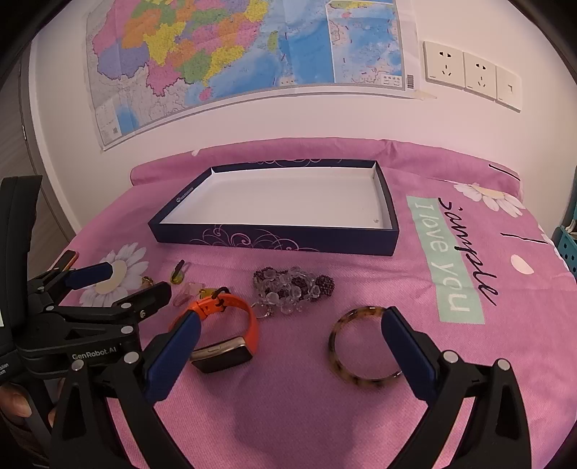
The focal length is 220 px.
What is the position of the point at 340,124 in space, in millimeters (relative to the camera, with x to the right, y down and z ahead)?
(100, -246, 374)

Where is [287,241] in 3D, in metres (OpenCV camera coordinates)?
(-0.002, -0.008, 0.217)

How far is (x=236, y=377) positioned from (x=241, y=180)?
0.329 metres

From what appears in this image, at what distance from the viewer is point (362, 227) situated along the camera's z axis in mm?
240

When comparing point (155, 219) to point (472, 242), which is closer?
point (472, 242)

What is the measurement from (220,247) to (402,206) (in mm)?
236

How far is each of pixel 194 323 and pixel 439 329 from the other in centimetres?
17.0

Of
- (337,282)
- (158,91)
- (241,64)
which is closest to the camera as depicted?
(337,282)

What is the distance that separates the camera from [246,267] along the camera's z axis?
214 mm

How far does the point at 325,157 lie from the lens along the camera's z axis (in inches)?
15.91

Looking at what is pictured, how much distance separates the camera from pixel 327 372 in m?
0.130

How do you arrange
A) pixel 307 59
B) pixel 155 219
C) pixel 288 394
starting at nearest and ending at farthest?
pixel 288 394 → pixel 155 219 → pixel 307 59

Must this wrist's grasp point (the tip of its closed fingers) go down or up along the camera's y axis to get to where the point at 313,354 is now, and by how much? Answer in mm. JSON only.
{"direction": "down", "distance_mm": 36}

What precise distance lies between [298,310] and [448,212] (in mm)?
242

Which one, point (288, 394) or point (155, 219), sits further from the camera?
point (155, 219)

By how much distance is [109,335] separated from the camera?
0.252ft

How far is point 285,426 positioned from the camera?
0.105m

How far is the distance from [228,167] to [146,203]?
0.636ft

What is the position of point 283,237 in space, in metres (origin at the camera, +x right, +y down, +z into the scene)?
(-0.006, -0.012, 0.213)

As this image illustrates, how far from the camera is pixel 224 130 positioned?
17.07 inches

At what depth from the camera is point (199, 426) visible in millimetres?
103

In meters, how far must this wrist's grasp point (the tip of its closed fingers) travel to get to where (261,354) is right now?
0.048

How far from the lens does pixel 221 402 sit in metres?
0.119

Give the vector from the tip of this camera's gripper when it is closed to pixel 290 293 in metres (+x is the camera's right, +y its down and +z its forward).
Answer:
(-0.001, -0.002, 0.041)

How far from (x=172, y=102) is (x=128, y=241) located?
0.368 metres

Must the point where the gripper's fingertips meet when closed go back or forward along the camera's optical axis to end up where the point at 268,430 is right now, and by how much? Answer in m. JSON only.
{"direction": "back", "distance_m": 0.027}

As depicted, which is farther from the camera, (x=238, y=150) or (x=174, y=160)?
(x=174, y=160)
